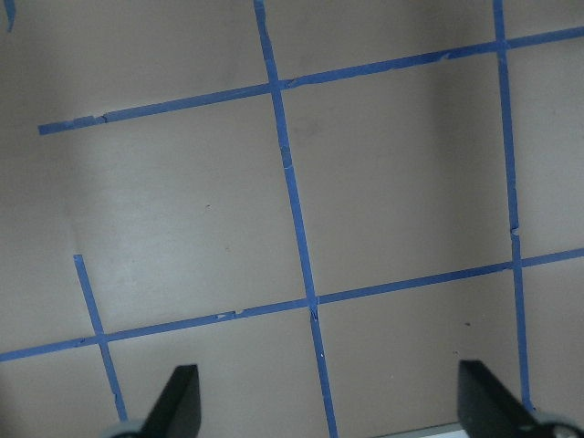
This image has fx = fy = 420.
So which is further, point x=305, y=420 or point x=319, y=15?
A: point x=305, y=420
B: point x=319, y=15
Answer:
A: point x=305, y=420
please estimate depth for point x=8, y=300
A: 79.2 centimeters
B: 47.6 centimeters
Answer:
B: 47.6 centimeters
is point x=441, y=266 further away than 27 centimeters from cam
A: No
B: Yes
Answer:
B: Yes
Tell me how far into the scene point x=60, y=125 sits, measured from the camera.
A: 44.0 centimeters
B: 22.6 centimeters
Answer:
A: 44.0 centimeters
